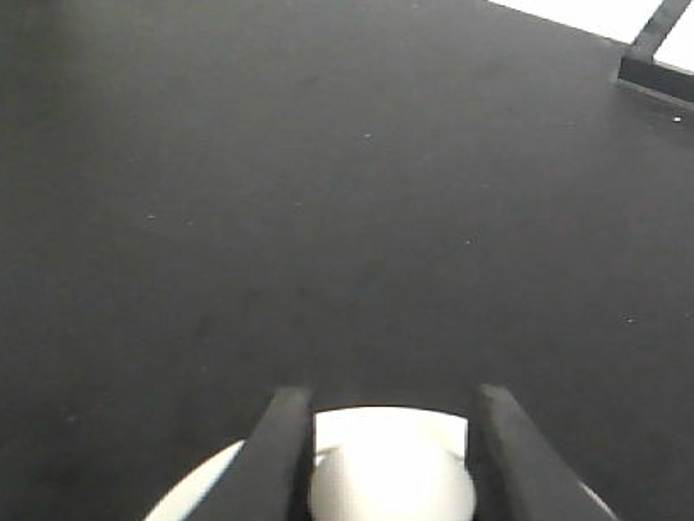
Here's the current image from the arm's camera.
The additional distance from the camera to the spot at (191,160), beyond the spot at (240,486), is 0.556 m.
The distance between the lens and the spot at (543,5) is 0.912 m.
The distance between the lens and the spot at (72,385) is 0.451 m.
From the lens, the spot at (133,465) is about 0.407 m away.
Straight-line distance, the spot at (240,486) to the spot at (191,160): 0.576 m.
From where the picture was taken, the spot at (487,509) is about 0.102 m away.
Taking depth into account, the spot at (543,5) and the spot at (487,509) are 0.891 m apart.
